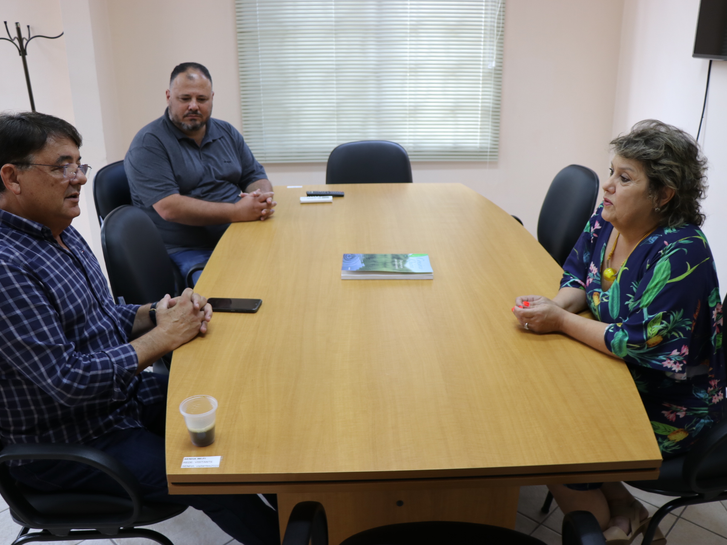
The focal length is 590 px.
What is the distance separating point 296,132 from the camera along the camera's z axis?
455cm

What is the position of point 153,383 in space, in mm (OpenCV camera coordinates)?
(-621, 329, 1753)

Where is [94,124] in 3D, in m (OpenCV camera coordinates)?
(-1.81, -1.00, 3.98)

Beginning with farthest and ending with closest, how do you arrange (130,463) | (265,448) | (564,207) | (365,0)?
(365,0), (564,207), (130,463), (265,448)

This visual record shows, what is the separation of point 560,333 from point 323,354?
0.63 metres

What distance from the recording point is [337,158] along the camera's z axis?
3664mm

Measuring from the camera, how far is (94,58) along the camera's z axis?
153 inches

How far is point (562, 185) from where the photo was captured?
2756mm

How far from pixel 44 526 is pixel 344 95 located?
12.3 feet

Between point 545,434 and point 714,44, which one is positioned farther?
point 714,44

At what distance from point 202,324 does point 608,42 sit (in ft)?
13.4

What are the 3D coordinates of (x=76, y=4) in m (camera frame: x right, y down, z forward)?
(-1.84, -1.72, 3.79)

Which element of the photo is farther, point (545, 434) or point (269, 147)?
point (269, 147)

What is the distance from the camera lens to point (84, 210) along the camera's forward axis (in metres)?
4.68

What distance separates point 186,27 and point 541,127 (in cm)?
277

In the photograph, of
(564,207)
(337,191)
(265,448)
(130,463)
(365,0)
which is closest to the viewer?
(265,448)

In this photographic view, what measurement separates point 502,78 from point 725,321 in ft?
10.5

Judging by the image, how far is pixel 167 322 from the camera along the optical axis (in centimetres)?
156

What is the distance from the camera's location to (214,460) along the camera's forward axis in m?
1.09

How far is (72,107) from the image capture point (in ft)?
14.2

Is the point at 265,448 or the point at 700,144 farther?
the point at 700,144

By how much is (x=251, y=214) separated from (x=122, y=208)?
730 millimetres

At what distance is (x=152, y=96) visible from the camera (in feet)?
14.4
